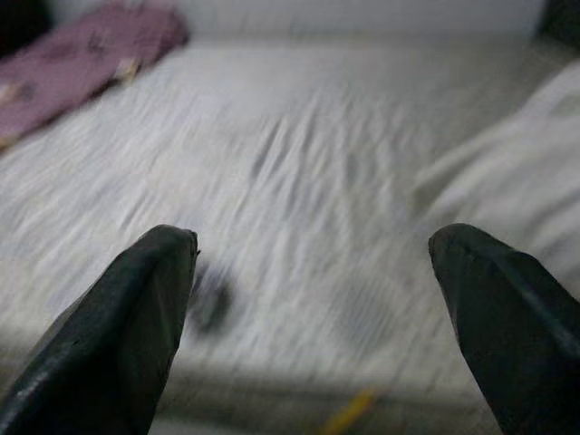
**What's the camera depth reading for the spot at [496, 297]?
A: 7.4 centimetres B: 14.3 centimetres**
A

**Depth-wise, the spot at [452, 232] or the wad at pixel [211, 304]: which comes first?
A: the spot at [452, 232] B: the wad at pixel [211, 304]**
A

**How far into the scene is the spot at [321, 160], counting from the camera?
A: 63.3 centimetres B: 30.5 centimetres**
A

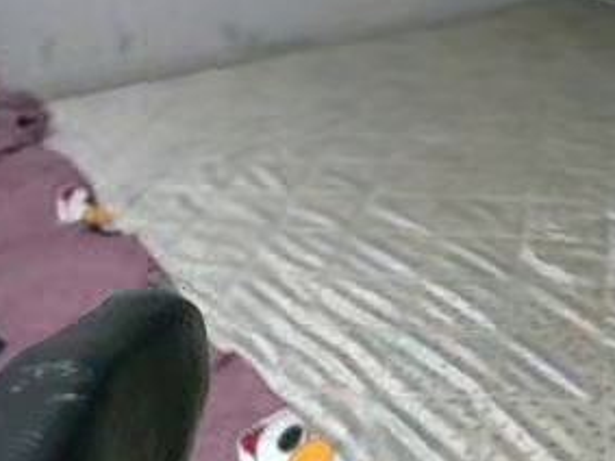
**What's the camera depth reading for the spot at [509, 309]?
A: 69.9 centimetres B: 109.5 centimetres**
A

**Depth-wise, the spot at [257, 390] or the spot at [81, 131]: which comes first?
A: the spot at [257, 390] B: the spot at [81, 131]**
A

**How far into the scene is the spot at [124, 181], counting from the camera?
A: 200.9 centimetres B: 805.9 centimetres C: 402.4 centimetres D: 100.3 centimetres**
D

